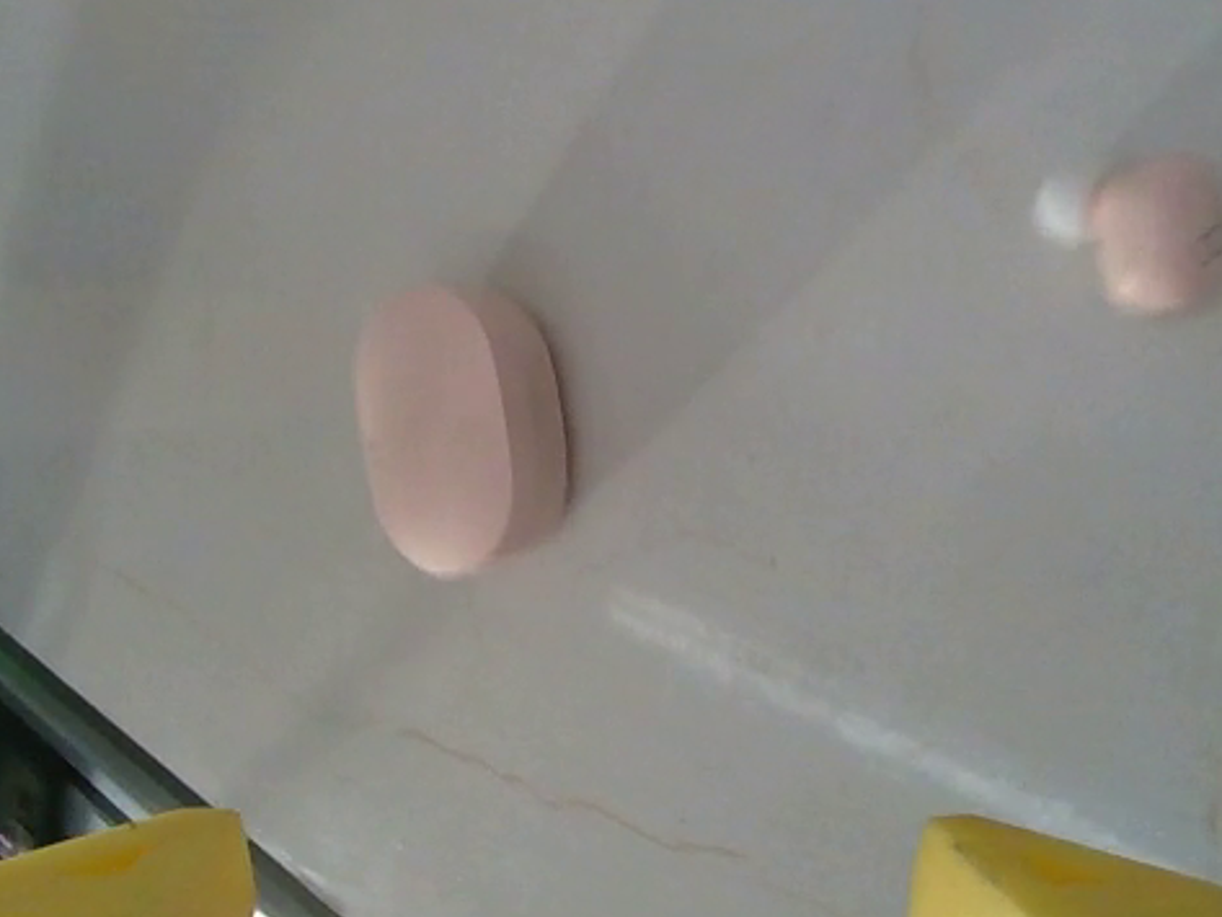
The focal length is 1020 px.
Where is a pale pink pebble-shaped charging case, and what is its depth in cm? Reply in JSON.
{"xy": [458, 388], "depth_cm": 20.7}
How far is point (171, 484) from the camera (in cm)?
30.2
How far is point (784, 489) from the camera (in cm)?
18.8
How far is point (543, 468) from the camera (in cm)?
20.7
